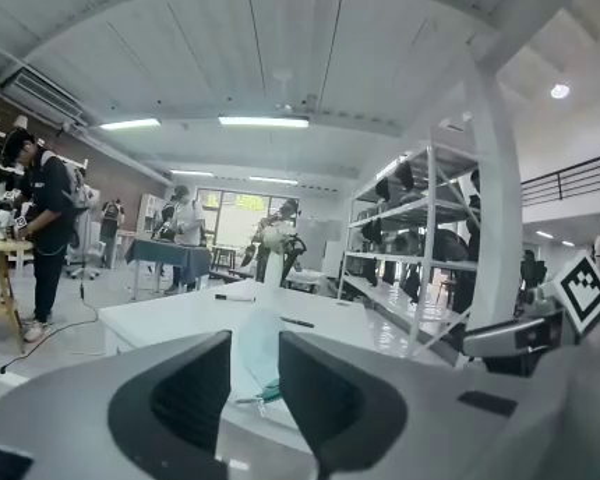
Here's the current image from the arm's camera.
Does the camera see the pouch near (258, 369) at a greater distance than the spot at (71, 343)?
No
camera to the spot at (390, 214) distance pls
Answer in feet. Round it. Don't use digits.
Seven feet
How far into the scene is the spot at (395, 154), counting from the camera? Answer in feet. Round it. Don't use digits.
Eleven feet
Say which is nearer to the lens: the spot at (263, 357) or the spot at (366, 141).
The spot at (263, 357)
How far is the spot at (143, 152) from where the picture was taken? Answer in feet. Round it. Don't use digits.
Twelve feet
